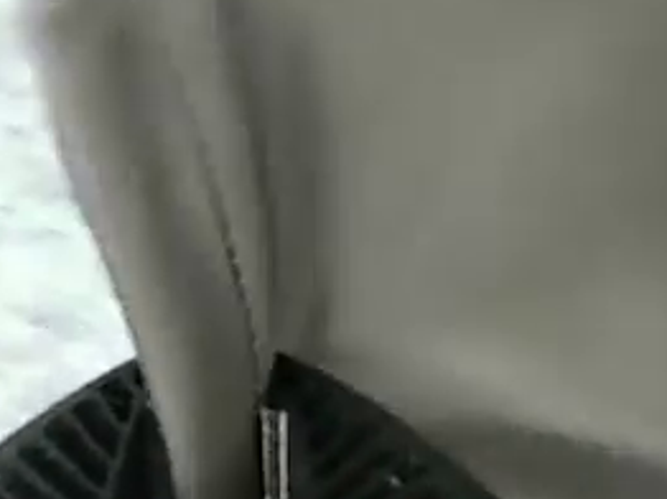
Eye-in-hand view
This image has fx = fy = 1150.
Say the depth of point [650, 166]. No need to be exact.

~12 cm

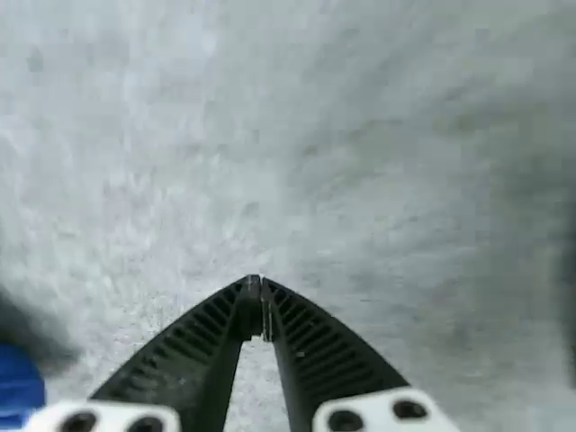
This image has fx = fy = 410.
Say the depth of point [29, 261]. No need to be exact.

~15 cm

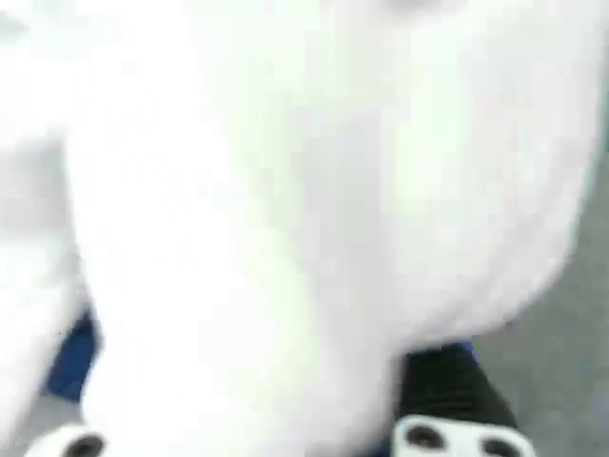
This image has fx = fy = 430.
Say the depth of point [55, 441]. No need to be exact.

~7 cm

